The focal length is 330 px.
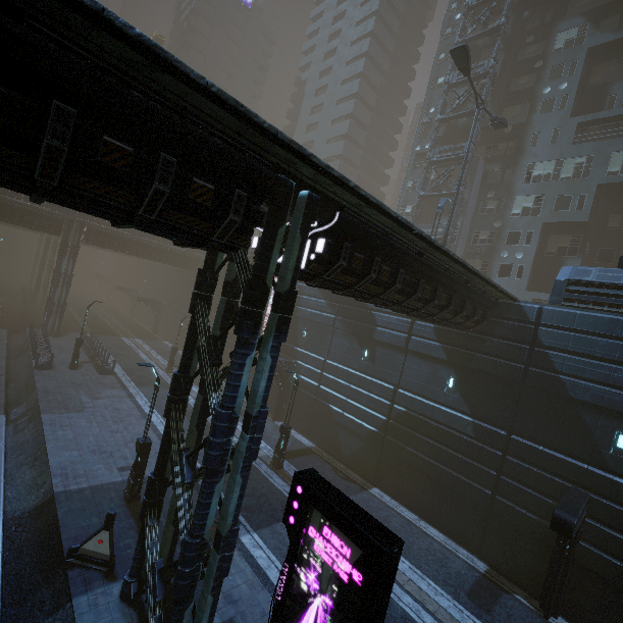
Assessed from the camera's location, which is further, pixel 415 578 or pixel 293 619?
pixel 415 578

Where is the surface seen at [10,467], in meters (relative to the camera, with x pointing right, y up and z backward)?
(-13.70, -7.11, -14.92)

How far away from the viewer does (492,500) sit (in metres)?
14.9

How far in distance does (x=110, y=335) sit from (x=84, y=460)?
28.7 m

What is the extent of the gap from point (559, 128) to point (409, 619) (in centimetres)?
3595

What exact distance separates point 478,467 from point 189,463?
13.6 metres

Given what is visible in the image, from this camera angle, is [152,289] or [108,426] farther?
[152,289]

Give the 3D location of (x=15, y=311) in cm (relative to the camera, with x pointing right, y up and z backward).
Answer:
(-3939, 0, -4366)

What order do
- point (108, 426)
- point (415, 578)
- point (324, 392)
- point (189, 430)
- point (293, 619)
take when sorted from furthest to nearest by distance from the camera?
point (324, 392) → point (108, 426) → point (415, 578) → point (189, 430) → point (293, 619)

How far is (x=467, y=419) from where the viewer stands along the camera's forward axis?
634 inches

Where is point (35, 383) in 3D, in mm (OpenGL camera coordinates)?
(-18550, -4859, -21987)

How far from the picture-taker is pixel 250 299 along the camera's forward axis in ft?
23.5

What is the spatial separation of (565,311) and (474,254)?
60.9 feet

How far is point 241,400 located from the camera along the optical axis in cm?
748

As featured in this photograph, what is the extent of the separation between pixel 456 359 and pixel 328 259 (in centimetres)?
1173

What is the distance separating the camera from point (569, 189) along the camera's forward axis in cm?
2668

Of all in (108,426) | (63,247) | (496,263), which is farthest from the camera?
(63,247)

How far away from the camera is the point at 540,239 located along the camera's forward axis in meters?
28.4

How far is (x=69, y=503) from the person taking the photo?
12.4 m

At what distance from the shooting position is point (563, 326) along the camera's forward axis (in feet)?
46.0

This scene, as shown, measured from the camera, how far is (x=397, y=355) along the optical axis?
64.5ft

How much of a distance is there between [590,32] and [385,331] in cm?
3202
